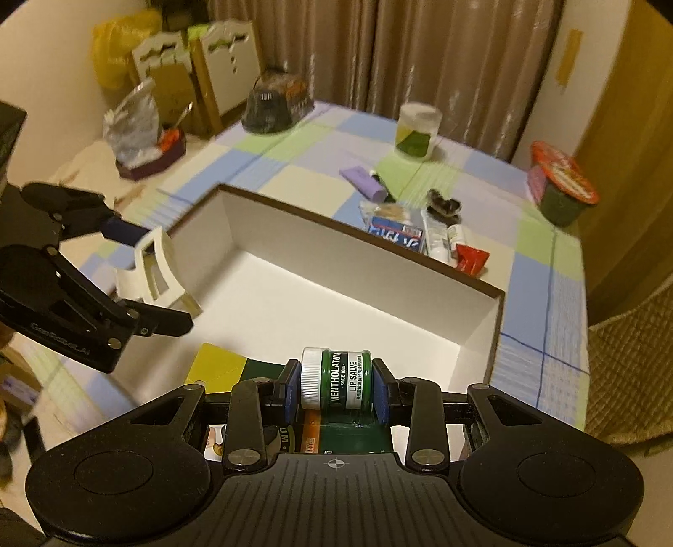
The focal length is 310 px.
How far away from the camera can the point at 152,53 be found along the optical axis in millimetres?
947

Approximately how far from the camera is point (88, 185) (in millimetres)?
948

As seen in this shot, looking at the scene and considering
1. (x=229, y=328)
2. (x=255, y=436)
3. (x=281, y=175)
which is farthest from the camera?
(x=281, y=175)

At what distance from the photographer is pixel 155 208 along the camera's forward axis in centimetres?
47.3

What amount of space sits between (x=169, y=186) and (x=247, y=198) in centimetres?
28.7

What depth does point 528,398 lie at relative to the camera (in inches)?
12.35

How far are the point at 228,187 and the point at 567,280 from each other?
0.521 metres

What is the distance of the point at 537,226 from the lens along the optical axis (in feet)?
1.580

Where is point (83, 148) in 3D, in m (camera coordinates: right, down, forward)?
(-1.311, -0.738, 1.117)

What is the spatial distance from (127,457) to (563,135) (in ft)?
3.173

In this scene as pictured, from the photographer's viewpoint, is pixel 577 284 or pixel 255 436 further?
pixel 577 284

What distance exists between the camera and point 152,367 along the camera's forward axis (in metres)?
0.314

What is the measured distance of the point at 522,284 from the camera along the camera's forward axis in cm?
40.9

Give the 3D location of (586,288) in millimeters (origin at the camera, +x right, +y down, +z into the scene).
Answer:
(769, -6, 732)

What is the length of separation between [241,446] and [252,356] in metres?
0.296

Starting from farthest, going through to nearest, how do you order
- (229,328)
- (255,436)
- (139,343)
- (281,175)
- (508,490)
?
(281,175) > (229,328) > (139,343) > (255,436) > (508,490)

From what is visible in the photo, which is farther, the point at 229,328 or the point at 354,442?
the point at 229,328

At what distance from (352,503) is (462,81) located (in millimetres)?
1568

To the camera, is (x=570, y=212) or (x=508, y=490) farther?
(x=570, y=212)

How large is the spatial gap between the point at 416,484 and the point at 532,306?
0.432m

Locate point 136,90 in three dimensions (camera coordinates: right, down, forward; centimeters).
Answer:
(-73.8, -74.3, 81.6)

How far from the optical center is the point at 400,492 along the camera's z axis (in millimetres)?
47

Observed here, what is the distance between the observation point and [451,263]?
1.383ft
